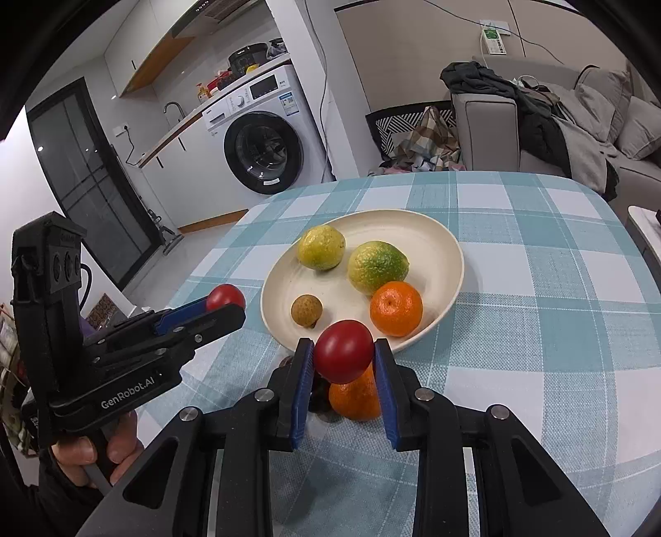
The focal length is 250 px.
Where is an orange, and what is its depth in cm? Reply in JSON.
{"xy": [395, 306], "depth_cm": 17.7}
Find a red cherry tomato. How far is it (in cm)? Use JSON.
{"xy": [345, 347], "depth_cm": 11.0}
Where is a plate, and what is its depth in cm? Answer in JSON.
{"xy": [432, 250], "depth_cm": 24.4}
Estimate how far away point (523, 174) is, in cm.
31.5
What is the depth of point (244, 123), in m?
0.99
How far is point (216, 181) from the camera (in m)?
1.46
